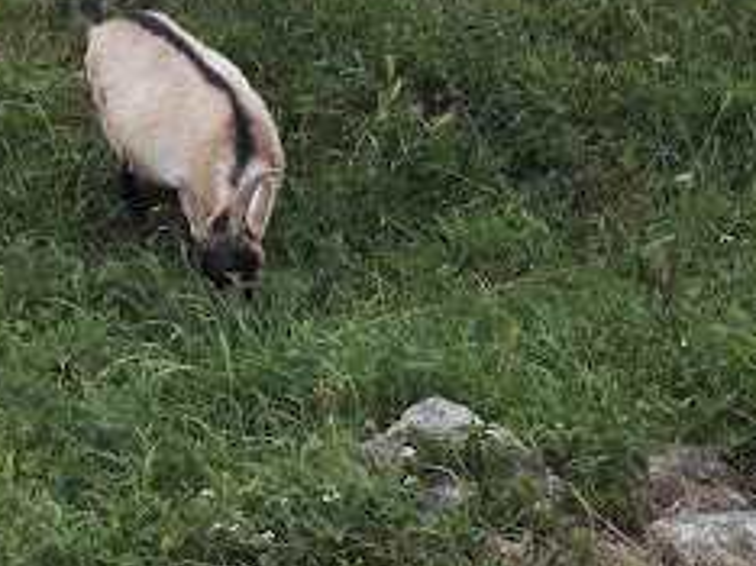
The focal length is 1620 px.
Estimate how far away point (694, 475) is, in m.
4.26
